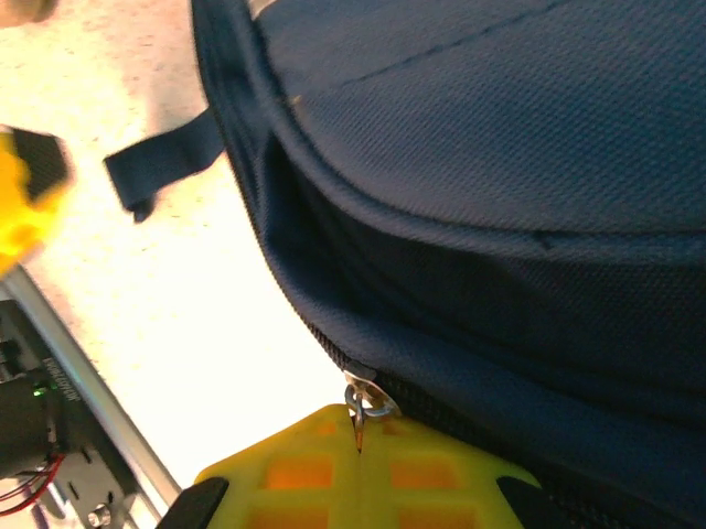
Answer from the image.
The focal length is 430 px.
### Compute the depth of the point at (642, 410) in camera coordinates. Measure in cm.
Depth: 7 centimetres.

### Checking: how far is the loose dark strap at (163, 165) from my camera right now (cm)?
Roughly 21 centimetres from the viewpoint.

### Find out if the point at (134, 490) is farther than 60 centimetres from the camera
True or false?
false

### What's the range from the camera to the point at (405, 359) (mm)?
The depth is 79 millimetres.

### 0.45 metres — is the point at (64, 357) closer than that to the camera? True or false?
true

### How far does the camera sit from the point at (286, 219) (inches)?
Around 4 inches.

